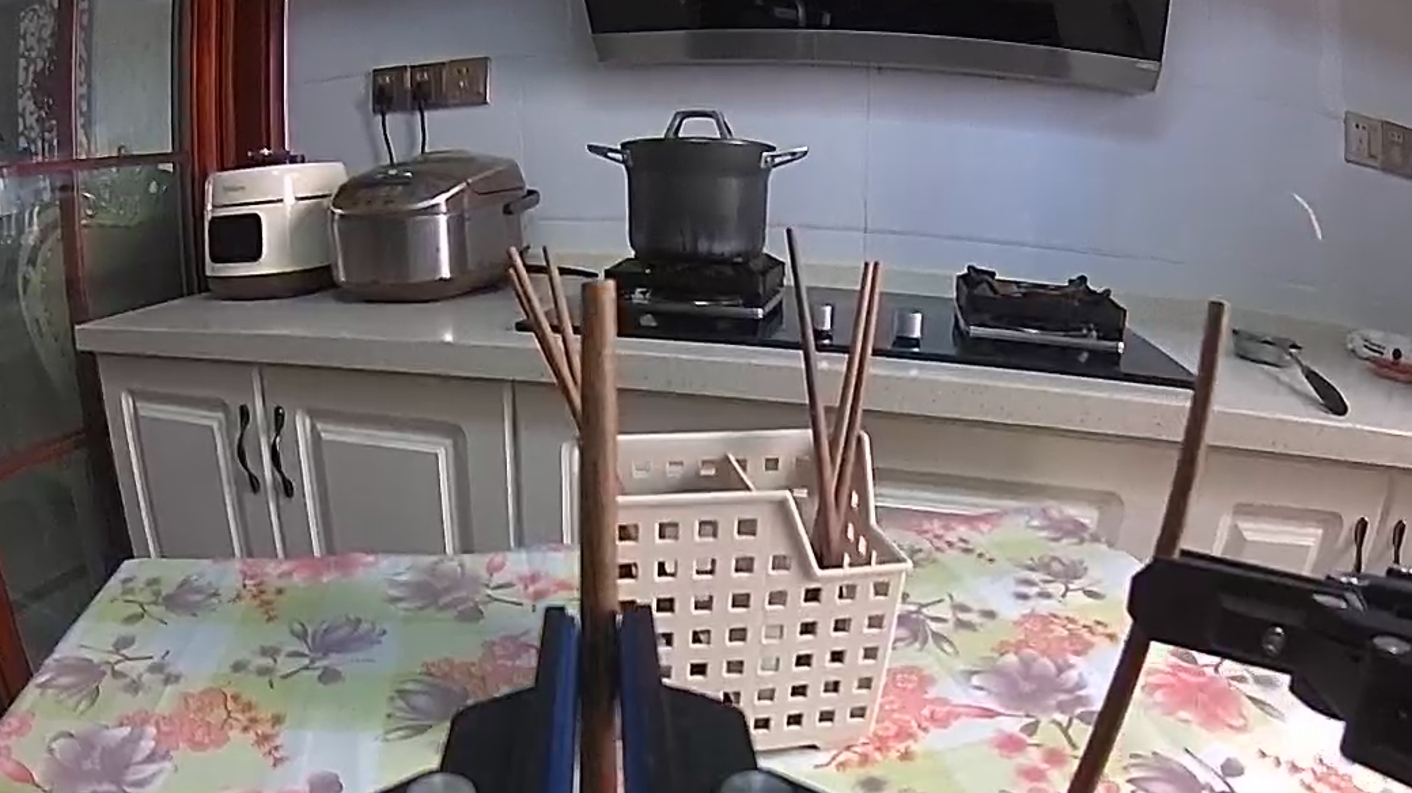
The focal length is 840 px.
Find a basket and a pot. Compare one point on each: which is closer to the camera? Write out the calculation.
Basket: at (756, 628), depth ≈ 36.8 cm
Pot: at (696, 193), depth ≈ 102.8 cm
Depths: 36.8 < 102.8
Closer: basket
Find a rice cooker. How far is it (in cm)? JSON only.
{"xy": [265, 217], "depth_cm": 125.8}
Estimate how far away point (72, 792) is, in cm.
33.9
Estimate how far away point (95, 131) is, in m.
1.304
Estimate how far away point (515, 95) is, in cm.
143.9
